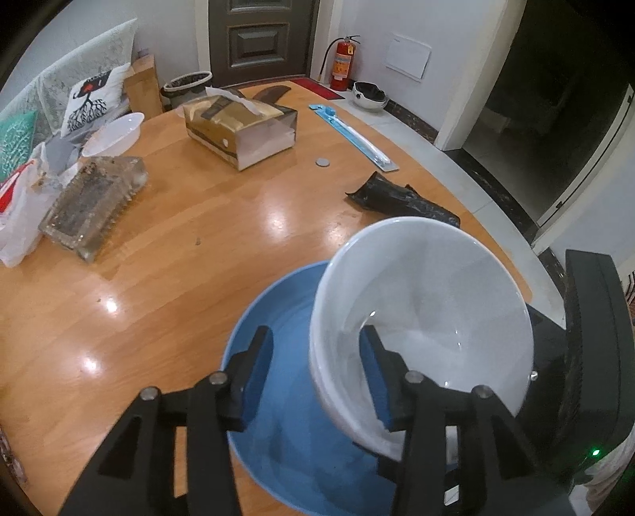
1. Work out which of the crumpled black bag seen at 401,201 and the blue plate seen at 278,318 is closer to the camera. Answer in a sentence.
For the crumpled black bag seen at 401,201 versus the blue plate seen at 278,318, closer to the camera is the blue plate.
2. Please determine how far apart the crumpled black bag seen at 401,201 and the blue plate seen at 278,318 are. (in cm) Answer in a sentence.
The distance of the crumpled black bag seen at 401,201 from the blue plate seen at 278,318 is about 17.9 centimetres.
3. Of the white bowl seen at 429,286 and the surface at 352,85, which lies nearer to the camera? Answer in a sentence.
Comparing the white bowl seen at 429,286 with the surface at 352,85, the nearer to the camera is the white bowl seen at 429,286.
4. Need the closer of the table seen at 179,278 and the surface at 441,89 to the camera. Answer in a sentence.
The table seen at 179,278 and the surface at 441,89 differ in depth, and the closer of them is the table seen at 179,278.
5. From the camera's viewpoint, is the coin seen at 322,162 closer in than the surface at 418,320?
no
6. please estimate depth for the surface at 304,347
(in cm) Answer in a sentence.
The depth of the surface at 304,347 is 18.8 centimetres.
